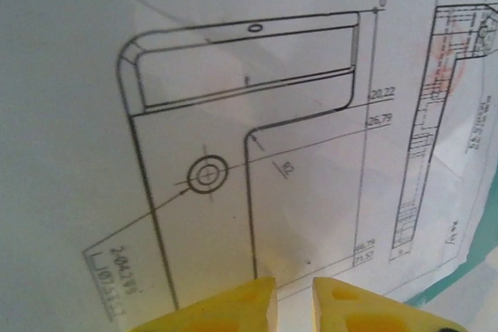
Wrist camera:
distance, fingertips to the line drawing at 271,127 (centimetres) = 4.6
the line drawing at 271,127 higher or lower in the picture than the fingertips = higher
